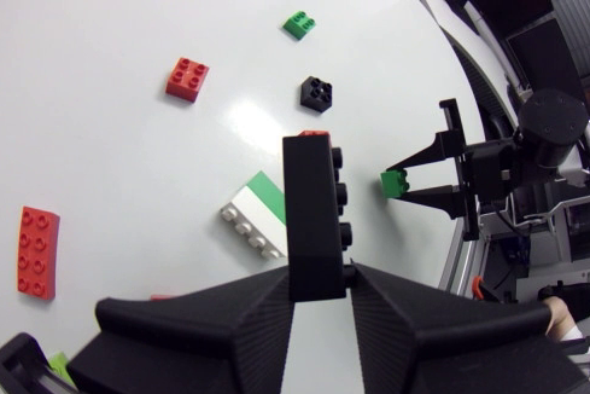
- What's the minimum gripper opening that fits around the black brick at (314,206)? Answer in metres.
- about 0.023 metres
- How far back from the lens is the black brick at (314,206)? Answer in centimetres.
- about 11.2 centimetres
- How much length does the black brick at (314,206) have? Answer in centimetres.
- about 7.1 centimetres
